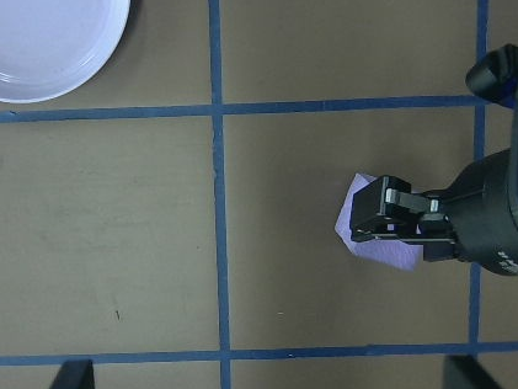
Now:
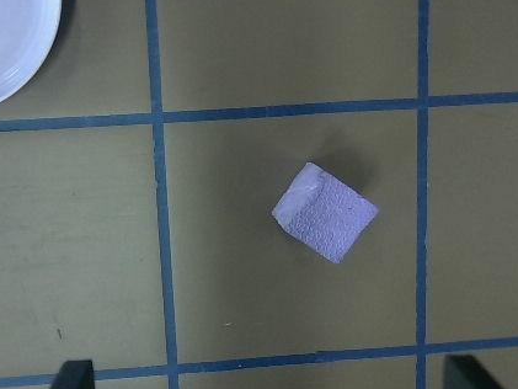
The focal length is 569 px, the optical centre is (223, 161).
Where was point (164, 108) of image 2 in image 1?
[224, 101]
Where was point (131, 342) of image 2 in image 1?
[185, 327]
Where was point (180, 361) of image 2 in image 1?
[232, 347]
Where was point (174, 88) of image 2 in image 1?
[234, 81]
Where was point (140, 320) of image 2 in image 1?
[195, 306]
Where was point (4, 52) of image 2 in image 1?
[75, 44]
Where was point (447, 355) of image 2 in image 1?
[499, 354]
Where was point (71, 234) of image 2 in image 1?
[132, 220]
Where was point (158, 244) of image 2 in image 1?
[214, 232]
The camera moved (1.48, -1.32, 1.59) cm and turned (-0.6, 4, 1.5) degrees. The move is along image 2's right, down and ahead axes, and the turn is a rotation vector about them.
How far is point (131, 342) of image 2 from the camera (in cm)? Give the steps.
In image 1: (185, 327)
Lens distortion: small
With the camera's turn undone = (185, 327) rotated by (0.6, -4, -1.5) degrees = (149, 323)
Parallax in y = 323 - 342 = -19 px
Pixels from centre = 323 - 161 = 162 px
Depth = (focal length * move down - pixels from centre * move ahead) / parallax = (569 * (-1.32) - 162 * 1.59) / (-19) = (-751.08 - 257.58) / (-19) = -1008.66 / (-19) = 53.1 cm
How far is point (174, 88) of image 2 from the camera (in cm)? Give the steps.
In image 1: (234, 81)
Lens distortion: small
With the camera's turn undone = (234, 81) rotated by (0.6, -4, -1.5) degrees = (192, 75)
Parallax in x = 192 - 174 = 18 px
Pixels from centre = 192 - 223 = -31 px
Depth = (focal length * move right - pixels from centre * move ahead) / parallax = (569 * 1.48 - (-31) * 1.59) / 18 = (842.12 - (-49.29)) / 18 = 891.41 / 18 = 49.5 cm
